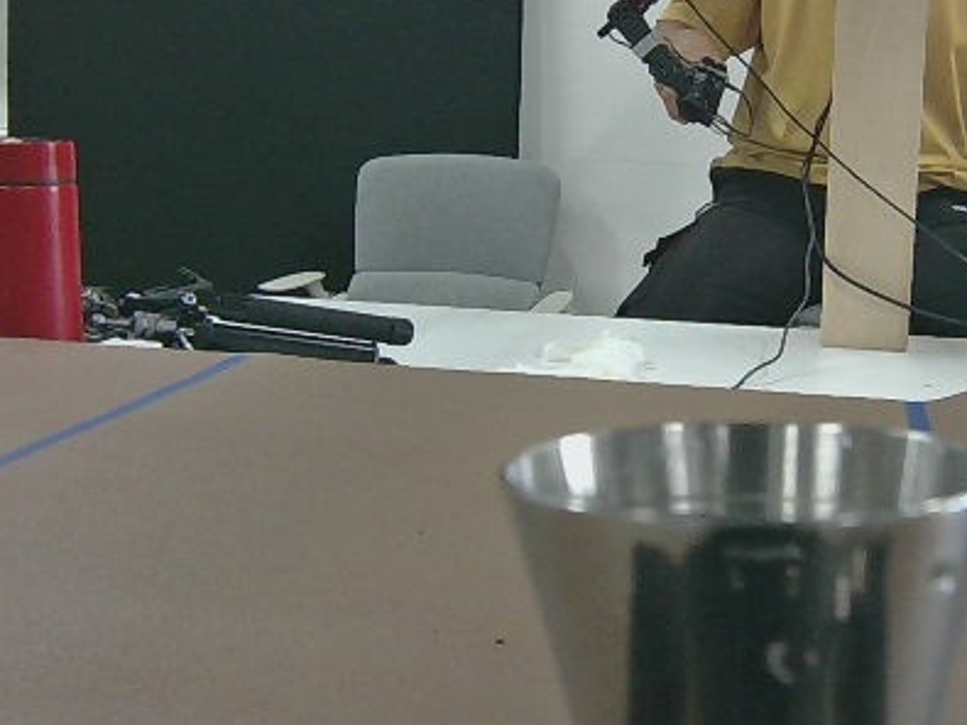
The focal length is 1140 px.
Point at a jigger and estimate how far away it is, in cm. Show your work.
Pixel: (752, 586)
Opposite edges: (549, 634), (955, 634)
Apparent span = 955 - 549 = 406 px
Real span ≈ 7.2 cm
Depth = focal length * real span / apparent span = 1140 * 7.2 / 406 = 20.2 cm
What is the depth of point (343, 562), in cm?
40.5
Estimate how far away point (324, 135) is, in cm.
247.7
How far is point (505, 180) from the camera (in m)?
2.315
